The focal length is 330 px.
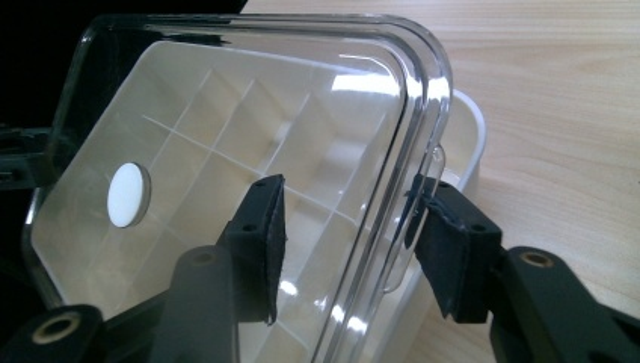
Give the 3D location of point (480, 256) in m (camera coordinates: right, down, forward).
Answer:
(0.035, 0.016, 0.071)

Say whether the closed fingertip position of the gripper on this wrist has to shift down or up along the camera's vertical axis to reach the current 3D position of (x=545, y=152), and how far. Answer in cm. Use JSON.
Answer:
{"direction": "up", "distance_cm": 2.2}

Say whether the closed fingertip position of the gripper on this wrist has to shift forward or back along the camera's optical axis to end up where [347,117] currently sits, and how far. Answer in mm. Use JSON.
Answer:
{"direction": "forward", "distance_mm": 105}

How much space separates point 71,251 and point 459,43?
1.099ft

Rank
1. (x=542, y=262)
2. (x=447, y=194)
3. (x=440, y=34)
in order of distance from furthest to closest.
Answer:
1. (x=440, y=34)
2. (x=447, y=194)
3. (x=542, y=262)

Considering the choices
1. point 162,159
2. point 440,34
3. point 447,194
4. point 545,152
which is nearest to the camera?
point 447,194

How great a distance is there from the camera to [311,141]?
23.1 centimetres

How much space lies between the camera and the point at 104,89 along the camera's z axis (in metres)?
0.282

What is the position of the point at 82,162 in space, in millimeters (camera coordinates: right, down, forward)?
(-203, -15, 279)

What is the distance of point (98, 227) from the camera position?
0.275 m

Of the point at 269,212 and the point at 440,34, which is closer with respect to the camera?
the point at 269,212

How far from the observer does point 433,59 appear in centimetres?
9.2

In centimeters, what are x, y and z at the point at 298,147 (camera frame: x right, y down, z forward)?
(-1.4, -2.2, 22.4)

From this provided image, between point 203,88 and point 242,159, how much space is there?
77mm

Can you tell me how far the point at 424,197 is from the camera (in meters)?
0.090

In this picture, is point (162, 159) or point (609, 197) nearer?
point (609, 197)

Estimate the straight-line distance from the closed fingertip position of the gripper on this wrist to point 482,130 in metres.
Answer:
0.061

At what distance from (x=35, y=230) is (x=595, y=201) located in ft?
1.229

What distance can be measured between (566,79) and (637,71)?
0.100 feet

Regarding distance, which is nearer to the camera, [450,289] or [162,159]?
[450,289]

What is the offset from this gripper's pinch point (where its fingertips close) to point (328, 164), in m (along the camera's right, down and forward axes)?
(-0.002, -0.018, 0.130)

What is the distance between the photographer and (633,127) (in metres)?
0.169

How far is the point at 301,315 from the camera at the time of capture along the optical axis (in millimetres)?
171

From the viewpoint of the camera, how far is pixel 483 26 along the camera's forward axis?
23.0cm

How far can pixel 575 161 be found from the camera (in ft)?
0.575

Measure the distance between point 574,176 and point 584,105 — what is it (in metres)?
0.043

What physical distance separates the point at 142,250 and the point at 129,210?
35 millimetres
